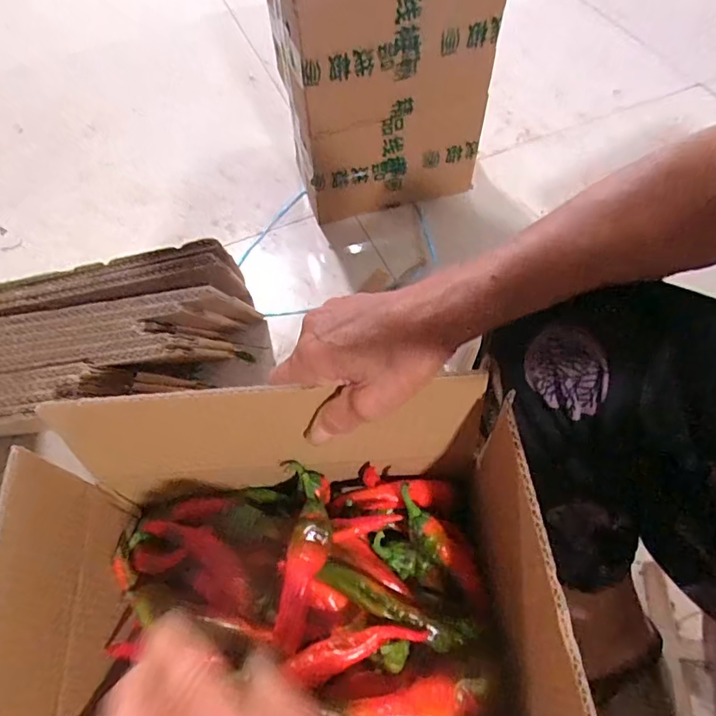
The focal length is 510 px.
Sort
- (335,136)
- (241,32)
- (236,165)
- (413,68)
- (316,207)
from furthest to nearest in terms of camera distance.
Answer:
(241,32) → (236,165) → (316,207) → (335,136) → (413,68)

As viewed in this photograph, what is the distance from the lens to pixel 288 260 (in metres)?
0.836

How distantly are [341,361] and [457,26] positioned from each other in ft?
1.815

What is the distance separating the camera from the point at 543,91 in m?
0.943

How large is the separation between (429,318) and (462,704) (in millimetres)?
228

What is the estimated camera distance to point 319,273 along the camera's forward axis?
0.832 metres

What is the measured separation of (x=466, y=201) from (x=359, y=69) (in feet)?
1.009

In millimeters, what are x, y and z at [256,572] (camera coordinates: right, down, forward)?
(-70, 146, 339)

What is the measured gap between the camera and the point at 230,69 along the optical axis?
3.347 ft

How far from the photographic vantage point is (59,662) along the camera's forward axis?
309mm

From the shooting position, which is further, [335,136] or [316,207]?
[316,207]

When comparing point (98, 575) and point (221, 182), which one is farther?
point (221, 182)

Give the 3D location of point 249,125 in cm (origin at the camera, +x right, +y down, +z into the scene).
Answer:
(-21.3, -45.4, 100.1)

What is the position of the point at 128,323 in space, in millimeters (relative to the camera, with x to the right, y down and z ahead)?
(-190, -28, 413)

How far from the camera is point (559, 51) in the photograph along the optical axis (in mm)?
1033

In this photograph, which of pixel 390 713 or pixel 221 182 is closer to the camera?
pixel 390 713

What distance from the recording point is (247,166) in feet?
3.095

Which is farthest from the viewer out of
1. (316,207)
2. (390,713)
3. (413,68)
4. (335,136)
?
(316,207)

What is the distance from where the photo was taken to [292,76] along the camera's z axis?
0.686 metres

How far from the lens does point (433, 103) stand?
0.714 m

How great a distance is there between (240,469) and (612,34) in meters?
1.124

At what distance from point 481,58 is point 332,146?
22.4 cm

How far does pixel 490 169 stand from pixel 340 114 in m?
0.297
